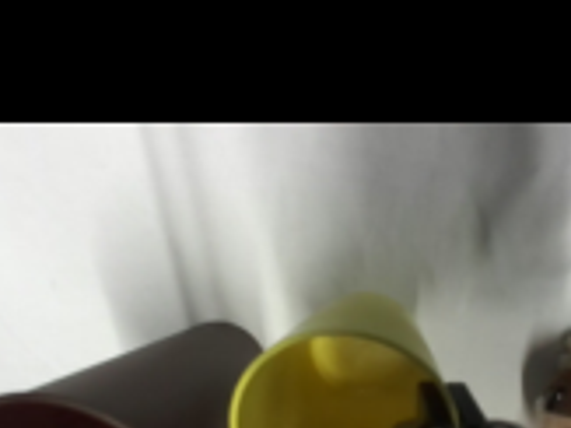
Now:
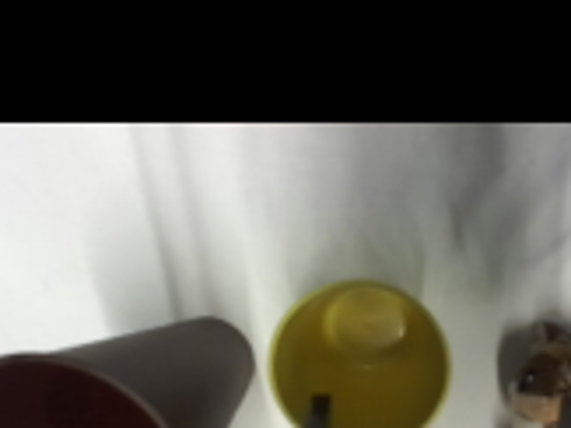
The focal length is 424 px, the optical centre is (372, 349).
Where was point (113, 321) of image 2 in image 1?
[124, 325]
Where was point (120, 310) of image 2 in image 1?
[131, 313]
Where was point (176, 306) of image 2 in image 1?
[189, 309]
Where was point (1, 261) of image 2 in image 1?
[11, 262]
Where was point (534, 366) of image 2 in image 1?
[563, 384]
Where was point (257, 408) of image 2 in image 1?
hidden
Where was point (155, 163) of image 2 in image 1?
[165, 161]
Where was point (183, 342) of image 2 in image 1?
[193, 354]
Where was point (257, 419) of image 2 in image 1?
hidden
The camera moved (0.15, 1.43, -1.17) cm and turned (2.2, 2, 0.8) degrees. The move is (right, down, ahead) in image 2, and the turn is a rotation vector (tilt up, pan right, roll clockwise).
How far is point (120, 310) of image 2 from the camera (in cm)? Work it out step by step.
In image 1: (131, 313)
Lens distortion: small
With the camera's turn undone = (131, 313) rotated by (-2.2, -2, -0.8) degrees = (111, 332)
Parallax in y = 332 − 310 = 22 px
Pixels from centre = 332 − 349 = -17 px
Depth = (focal length × move down − pixels from centre × move ahead) / parallax = (424 × 1.43 − (-17) × (-1.17)) / 22 = (606.32 − 19.89) / 22 = 586.43 / 22 = 26.7 cm
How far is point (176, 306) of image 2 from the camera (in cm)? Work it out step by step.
In image 1: (189, 309)
Lens distortion: small
With the camera's turn undone = (189, 309) rotated by (-2.2, -2, -0.8) degrees = (171, 328)
Parallax in y = 328 − 306 = 22 px
Pixels from centre = 328 − 349 = -21 px
Depth = (focal length × move down − pixels from centre × move ahead) / parallax = (424 × 1.43 − (-21) × (-1.17)) / 22 = (606.32 − 24.57) / 22 = 581.75 / 22 = 26.4 cm
